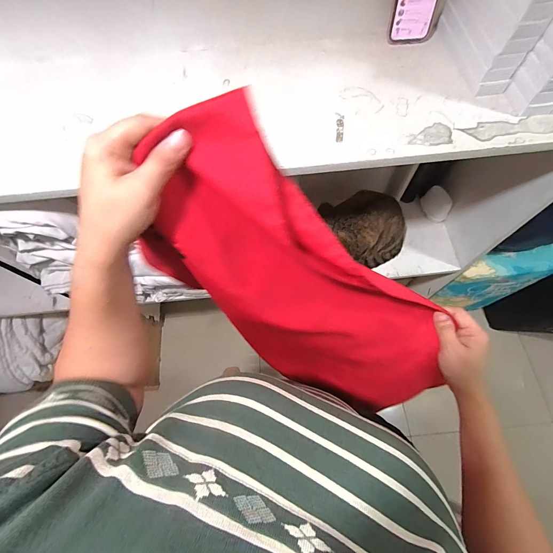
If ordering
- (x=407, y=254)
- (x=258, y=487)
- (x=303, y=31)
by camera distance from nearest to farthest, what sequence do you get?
(x=258, y=487)
(x=303, y=31)
(x=407, y=254)

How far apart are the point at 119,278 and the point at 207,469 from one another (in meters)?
0.175

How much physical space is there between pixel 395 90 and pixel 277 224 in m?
0.428

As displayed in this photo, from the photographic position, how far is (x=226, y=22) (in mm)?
549

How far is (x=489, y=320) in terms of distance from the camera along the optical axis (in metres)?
1.425

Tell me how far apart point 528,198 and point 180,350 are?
136.7cm

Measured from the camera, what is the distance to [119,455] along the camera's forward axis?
206 mm

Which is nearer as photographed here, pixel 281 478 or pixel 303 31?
pixel 281 478

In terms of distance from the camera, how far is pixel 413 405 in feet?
4.153

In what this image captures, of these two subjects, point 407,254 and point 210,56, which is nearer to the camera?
point 210,56

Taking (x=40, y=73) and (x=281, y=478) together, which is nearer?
(x=281, y=478)

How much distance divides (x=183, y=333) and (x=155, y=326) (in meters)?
0.148

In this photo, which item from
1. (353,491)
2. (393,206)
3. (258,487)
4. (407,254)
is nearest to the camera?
(258,487)

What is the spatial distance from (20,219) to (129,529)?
55.2 cm

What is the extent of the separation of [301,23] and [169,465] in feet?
2.282

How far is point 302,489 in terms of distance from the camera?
0.731 feet

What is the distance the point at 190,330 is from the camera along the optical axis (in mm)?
1447

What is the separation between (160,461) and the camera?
0.206m

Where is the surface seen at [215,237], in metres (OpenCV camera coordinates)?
(-0.059, -0.038, 0.298)

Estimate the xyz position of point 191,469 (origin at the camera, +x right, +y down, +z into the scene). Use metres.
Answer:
(-0.058, 0.132, 0.207)

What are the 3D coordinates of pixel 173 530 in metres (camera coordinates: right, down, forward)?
(-0.057, 0.141, 0.168)

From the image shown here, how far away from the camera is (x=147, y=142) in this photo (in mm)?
230

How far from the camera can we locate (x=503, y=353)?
1.429m
